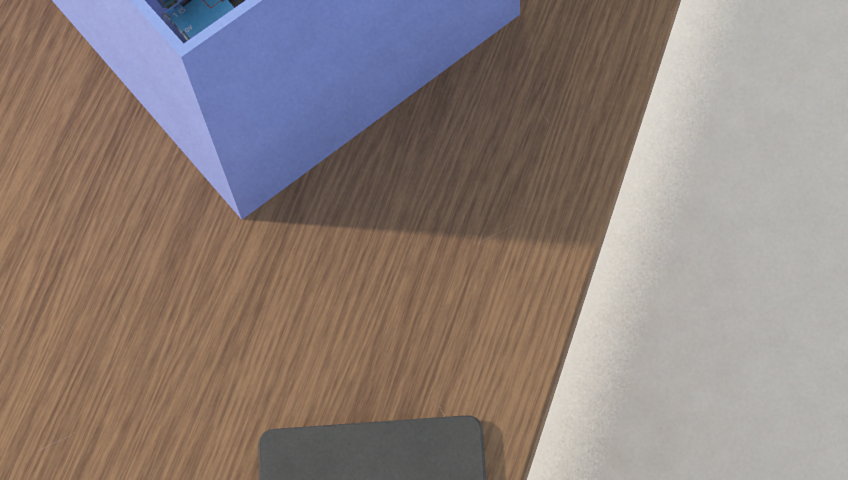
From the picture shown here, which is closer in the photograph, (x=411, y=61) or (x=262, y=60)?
(x=262, y=60)

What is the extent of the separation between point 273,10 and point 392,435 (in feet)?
0.949

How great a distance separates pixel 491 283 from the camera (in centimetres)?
108.9

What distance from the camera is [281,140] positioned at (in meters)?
1.075

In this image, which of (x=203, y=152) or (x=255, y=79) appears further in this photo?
(x=203, y=152)

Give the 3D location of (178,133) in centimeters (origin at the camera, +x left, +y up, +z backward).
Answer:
(17.3, 7.5, -111.0)

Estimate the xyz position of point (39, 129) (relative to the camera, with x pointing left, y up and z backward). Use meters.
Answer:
(0.283, 0.081, -1.161)

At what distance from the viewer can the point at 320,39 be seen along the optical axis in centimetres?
101.2

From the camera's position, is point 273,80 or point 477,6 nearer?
point 273,80

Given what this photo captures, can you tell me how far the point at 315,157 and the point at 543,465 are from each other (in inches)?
34.83

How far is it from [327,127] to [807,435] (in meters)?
1.017

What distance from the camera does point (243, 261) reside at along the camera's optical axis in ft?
3.631

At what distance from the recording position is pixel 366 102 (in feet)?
3.667

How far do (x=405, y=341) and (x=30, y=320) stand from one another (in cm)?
26.2

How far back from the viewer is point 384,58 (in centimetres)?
108.8

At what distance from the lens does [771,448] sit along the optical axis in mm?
1909

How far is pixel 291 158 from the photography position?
1104 mm

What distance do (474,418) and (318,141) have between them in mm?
227

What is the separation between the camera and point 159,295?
3.607 feet

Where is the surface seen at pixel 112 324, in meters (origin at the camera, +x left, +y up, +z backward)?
(0.216, -0.058, -1.092)

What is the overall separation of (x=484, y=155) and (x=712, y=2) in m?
1.138
